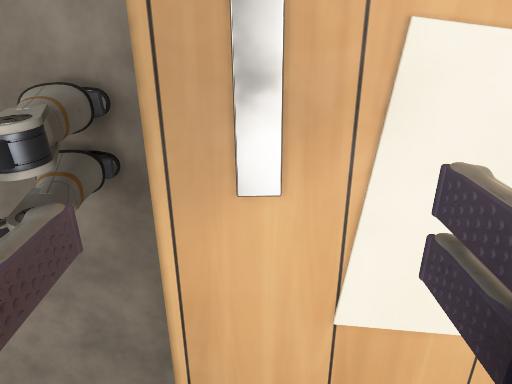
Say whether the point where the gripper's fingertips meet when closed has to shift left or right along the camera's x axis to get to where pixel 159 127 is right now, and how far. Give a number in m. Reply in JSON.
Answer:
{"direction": "left", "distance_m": 0.059}

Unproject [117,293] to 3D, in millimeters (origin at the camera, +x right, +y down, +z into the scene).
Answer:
(-445, 326, 1204)

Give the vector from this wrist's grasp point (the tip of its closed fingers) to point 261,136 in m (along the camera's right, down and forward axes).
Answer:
(0.004, -0.046, 0.102)

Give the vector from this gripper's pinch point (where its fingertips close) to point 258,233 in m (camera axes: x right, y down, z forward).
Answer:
(0.002, 0.018, 0.133)

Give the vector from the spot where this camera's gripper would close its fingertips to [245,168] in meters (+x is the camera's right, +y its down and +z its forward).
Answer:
(-0.006, -0.026, 0.110)

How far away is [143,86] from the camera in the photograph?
22.3cm

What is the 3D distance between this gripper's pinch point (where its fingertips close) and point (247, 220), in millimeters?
129

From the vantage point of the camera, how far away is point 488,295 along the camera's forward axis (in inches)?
3.99

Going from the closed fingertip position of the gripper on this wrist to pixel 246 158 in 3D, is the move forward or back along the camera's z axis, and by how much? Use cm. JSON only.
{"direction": "forward", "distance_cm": 10.8}

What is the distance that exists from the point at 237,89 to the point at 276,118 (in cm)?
2.9

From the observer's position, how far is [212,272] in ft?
0.905

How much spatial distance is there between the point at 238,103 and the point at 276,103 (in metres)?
0.023

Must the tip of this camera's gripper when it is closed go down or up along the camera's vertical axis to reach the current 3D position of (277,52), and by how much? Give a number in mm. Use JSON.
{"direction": "up", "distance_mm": 90}

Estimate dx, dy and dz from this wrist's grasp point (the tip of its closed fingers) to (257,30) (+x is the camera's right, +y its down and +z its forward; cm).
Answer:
(0.2, -10.1, 7.8)

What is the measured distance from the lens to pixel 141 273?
117.4cm

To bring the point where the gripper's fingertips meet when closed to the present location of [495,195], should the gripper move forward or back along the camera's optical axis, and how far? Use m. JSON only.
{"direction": "back", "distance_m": 0.032}

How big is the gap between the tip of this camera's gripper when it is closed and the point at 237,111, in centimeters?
11.3

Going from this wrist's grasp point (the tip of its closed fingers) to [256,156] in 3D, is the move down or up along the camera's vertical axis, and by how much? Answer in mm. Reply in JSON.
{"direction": "up", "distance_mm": 34}

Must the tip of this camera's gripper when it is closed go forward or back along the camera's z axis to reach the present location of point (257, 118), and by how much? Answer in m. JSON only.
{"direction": "forward", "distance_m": 0.097}

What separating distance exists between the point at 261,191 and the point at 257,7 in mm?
109
